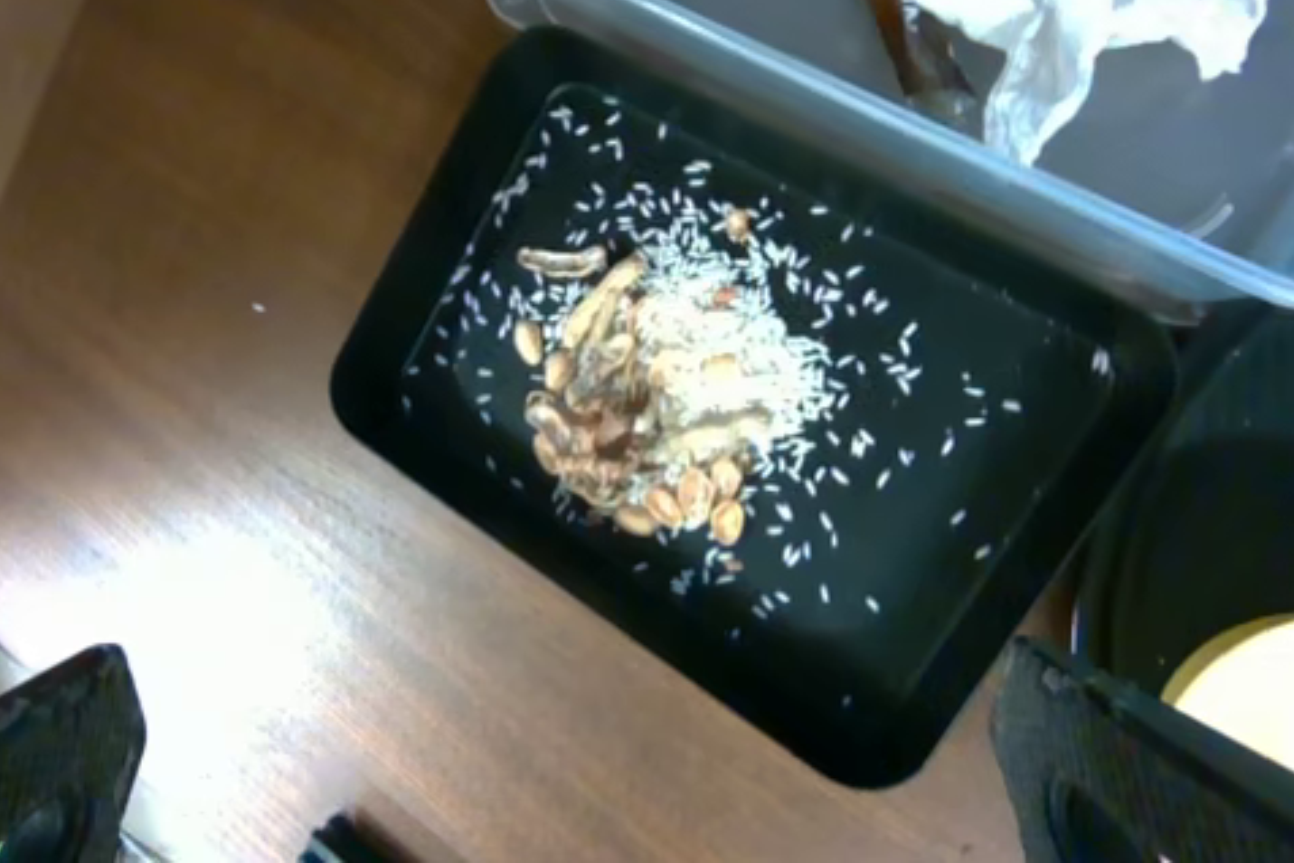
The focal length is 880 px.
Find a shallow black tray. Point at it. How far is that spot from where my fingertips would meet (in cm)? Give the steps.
Where the fingertips would meet: at (566, 689), depth ≈ 9.5 cm
Shallow black tray: at (980, 595), depth ≈ 32.2 cm
Forward = object depth - fingertip depth = 32.2 - 9.5 = 22.7 cm
Right of the fingertips ≈ 15.0 cm
Down from the fingertips ≈ 4.6 cm
Straight-line distance = sqrt(forward^2 + right^2 + down^2) = sqrt(22.7^2 + 15.0^2 + 4.6^2) = 27.6 cm
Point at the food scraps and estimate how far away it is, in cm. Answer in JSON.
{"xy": [652, 403], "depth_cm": 36.2}
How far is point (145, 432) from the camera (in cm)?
46.4
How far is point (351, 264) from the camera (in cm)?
42.3
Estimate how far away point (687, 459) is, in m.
0.358
